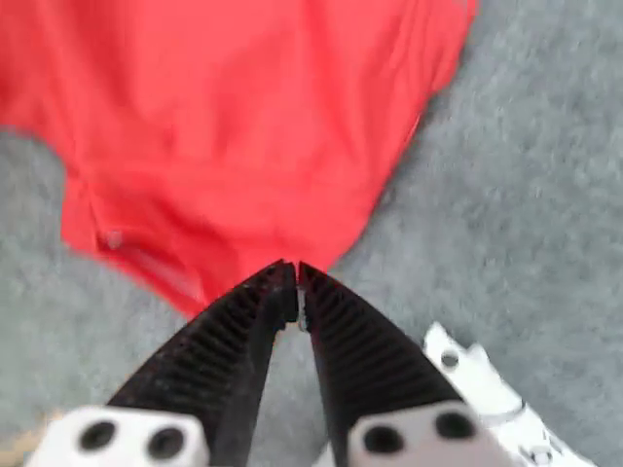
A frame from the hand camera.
Prompt: Please identify which of the point at (x=327, y=359) and the point at (x=96, y=353) is nearest the camera.
Response: the point at (x=327, y=359)

Prompt: How far is the point at (x=463, y=350) from me, looking through this camera?
Response: ~26.1 centimetres

Prompt: Does the point at (x=512, y=82) lie farther from the camera than the point at (x=190, y=365)?
Response: yes

Prompt: Range to the point at (x=54, y=34)?
Response: ~20.3 centimetres

